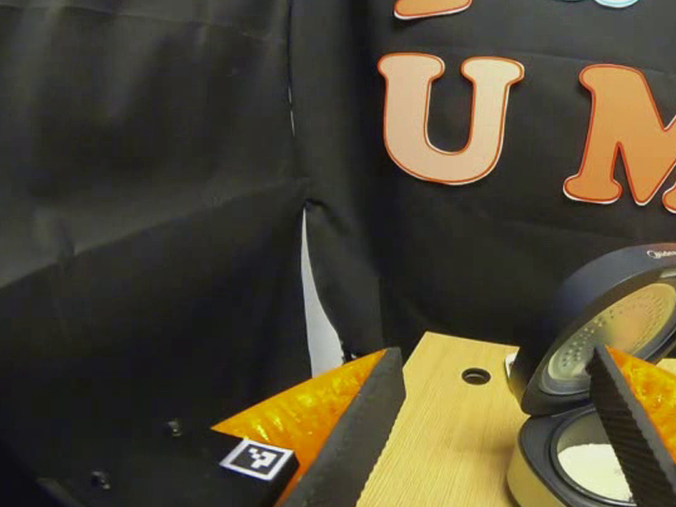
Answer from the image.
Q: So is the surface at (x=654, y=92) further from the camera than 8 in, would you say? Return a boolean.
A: true
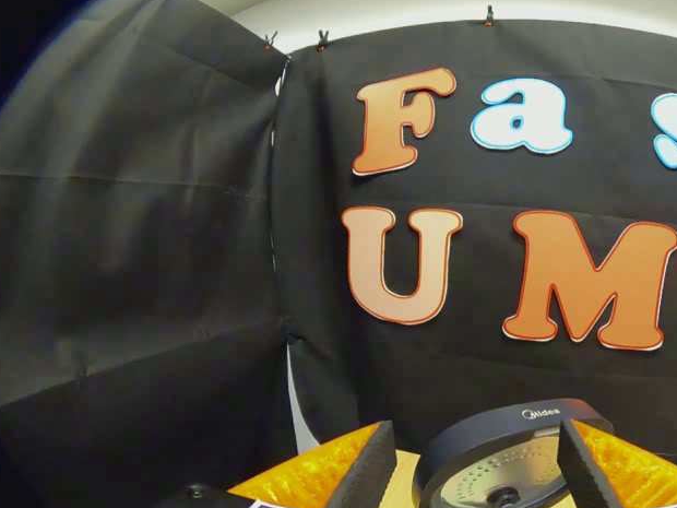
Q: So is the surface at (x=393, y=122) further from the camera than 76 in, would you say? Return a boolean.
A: false
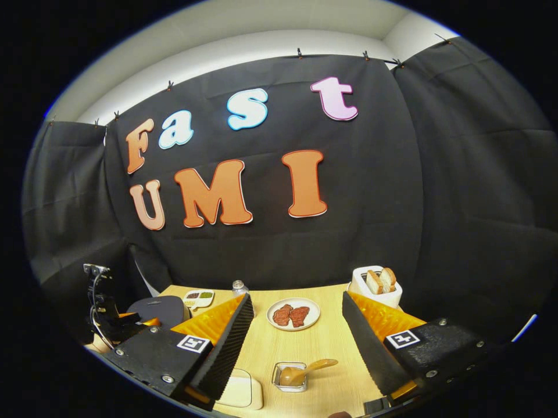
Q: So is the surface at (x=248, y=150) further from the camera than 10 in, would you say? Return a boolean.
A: true
